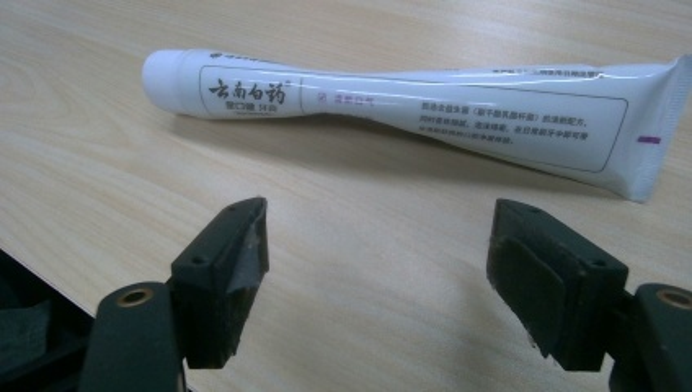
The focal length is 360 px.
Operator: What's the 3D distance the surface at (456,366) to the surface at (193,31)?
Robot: 210 millimeters
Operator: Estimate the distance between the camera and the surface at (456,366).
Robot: 108 millimeters
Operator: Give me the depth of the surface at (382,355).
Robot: 112 millimeters
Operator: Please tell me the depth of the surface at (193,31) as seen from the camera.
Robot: 200 millimeters
